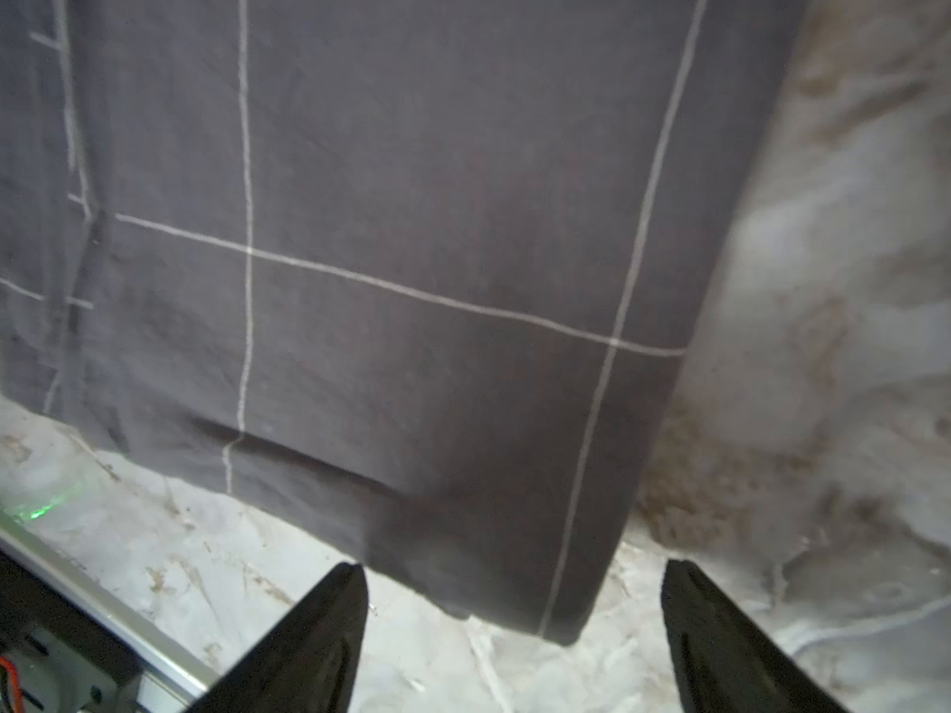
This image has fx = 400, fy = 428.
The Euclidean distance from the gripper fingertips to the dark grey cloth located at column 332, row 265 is 8.1 centimetres.
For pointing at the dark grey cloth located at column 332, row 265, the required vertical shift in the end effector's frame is up.
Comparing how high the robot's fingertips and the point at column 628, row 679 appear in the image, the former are higher.
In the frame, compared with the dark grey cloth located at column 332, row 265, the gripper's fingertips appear lower.
